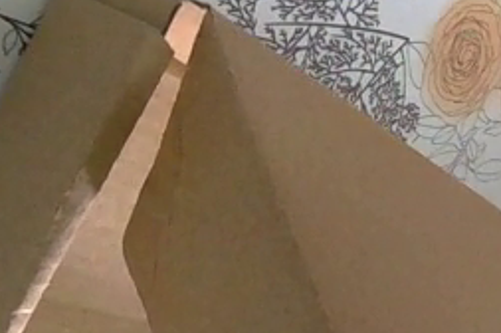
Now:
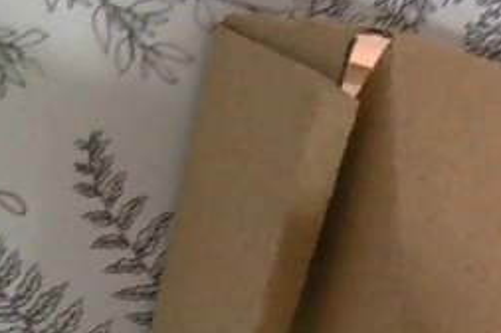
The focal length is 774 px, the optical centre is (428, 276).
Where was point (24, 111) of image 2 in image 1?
out of view
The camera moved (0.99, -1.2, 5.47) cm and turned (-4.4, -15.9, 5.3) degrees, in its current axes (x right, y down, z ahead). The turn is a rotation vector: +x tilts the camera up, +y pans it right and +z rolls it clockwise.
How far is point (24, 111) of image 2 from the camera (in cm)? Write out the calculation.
Same point in image 1: out of view, so can't triangulate
Estimated depth: about 11.0 cm
